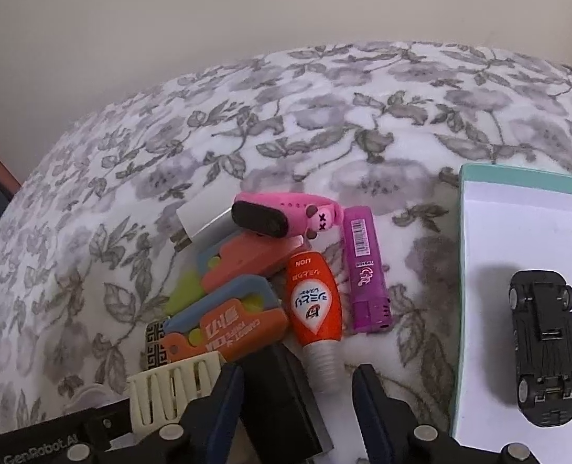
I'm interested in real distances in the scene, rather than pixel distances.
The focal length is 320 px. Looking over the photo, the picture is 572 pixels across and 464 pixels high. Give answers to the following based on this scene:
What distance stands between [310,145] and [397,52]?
219 mm

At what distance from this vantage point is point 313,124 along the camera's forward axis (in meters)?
0.285

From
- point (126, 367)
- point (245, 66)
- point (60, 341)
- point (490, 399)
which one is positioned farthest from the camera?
point (245, 66)

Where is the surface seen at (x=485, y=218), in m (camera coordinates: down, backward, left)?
(-0.013, -0.176, -0.125)

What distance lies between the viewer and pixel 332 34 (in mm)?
421

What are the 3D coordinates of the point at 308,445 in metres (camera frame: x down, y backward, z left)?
(0.078, -0.100, -0.008)

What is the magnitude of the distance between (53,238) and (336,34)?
48.3 centimetres

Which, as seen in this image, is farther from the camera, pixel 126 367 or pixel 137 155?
pixel 137 155

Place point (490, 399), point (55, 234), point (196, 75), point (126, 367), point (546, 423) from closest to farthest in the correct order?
point (546, 423) → point (490, 399) → point (126, 367) → point (55, 234) → point (196, 75)

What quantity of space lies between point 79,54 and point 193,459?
0.835 meters

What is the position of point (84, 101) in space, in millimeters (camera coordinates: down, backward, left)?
(-364, -674, 517)

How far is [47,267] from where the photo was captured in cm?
30.8

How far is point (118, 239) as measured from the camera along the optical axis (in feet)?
0.919

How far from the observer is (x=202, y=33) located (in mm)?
478

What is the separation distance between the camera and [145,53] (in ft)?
1.747

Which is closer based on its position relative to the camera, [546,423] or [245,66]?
[546,423]

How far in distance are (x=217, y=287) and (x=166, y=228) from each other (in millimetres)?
107

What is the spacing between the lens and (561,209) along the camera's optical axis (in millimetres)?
158

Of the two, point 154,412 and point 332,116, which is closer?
point 154,412

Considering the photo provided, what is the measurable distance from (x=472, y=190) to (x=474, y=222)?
2.1 cm

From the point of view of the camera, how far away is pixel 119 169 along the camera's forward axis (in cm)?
37.7

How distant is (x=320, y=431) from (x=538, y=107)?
13.23 inches

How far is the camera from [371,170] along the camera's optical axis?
9.10 inches
